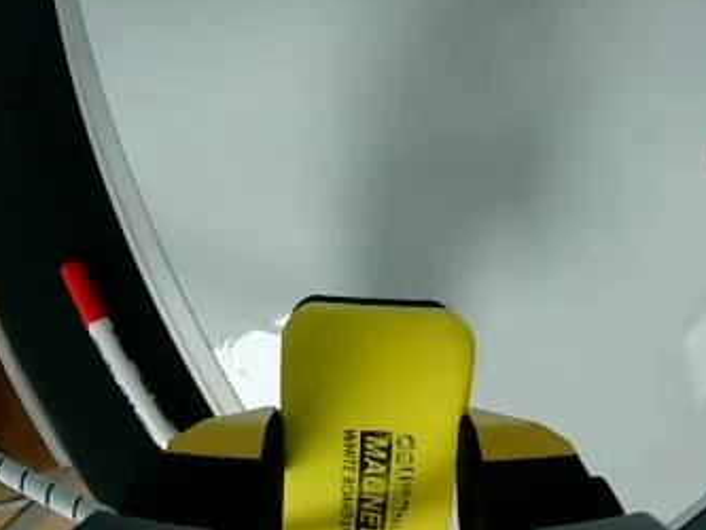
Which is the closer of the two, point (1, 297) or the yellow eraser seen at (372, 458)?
the yellow eraser seen at (372, 458)
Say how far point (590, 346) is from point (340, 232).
approx. 0.155 m
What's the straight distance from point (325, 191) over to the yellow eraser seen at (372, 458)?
approx. 0.145 m
